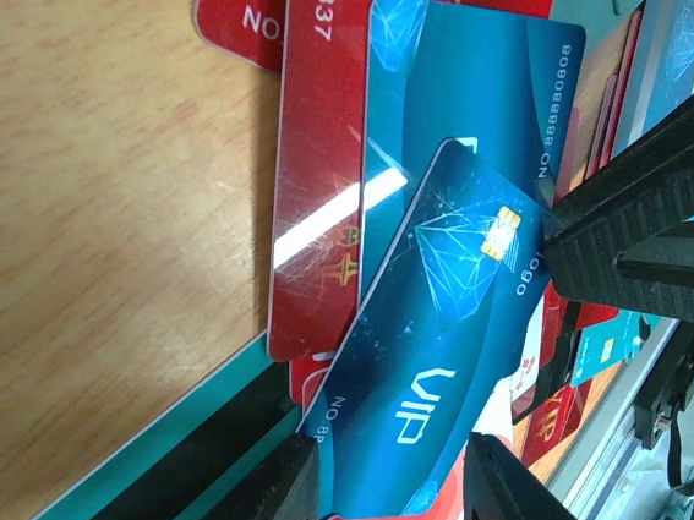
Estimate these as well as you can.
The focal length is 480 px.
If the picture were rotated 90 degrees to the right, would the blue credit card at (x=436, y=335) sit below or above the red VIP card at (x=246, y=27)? below
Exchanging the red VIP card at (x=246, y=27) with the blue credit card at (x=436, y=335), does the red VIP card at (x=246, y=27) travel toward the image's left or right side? right
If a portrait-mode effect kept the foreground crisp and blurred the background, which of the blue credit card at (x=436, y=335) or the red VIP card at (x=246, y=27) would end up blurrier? the blue credit card
